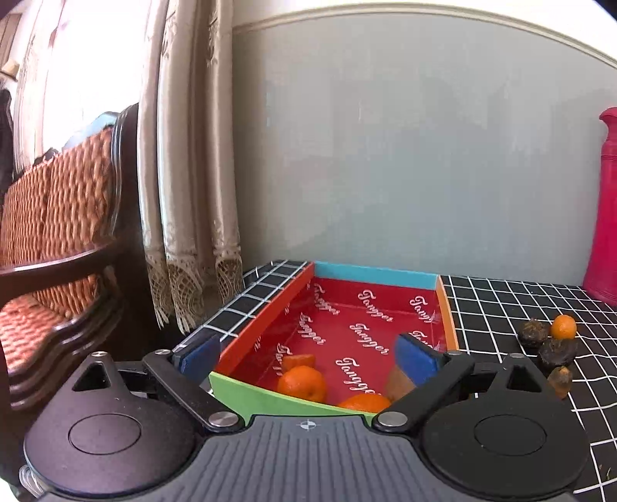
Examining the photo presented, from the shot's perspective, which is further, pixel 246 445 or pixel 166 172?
pixel 166 172

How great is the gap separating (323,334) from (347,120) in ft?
1.35

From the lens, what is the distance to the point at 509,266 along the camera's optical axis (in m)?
0.48

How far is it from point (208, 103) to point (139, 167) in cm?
18.8

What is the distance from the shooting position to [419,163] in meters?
0.49

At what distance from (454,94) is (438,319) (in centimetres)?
42.8

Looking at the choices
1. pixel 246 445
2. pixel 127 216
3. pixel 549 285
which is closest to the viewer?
pixel 246 445

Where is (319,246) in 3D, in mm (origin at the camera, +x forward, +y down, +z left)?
(606, -41, -22)

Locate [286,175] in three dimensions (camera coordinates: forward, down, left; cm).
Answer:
(58.1, -19.0, 4.6)

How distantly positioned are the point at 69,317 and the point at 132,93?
0.77 m

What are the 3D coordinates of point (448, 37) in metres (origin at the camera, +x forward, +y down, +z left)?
(0.383, -0.453, -0.277)

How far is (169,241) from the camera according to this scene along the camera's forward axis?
1.668 feet

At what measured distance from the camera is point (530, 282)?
18.61 inches

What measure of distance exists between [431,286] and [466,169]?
0.919 feet

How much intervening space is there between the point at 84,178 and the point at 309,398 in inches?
30.85

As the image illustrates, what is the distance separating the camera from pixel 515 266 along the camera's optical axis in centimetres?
47.8

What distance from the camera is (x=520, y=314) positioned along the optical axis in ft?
1.13

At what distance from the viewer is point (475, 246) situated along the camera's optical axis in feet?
1.64

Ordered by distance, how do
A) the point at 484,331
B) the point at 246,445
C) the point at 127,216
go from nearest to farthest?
the point at 246,445 → the point at 484,331 → the point at 127,216

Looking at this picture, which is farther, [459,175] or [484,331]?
[459,175]

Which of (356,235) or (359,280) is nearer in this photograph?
(359,280)

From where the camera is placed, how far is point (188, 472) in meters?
0.04

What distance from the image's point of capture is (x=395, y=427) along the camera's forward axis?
0.187ft
